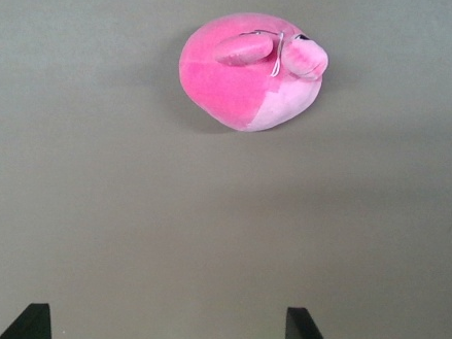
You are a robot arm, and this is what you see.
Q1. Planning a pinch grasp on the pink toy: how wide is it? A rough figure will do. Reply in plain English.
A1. Edge to edge, the pink toy spans 186 mm.

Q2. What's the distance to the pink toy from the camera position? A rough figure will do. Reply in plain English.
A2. The camera sees the pink toy at a depth of 527 mm.

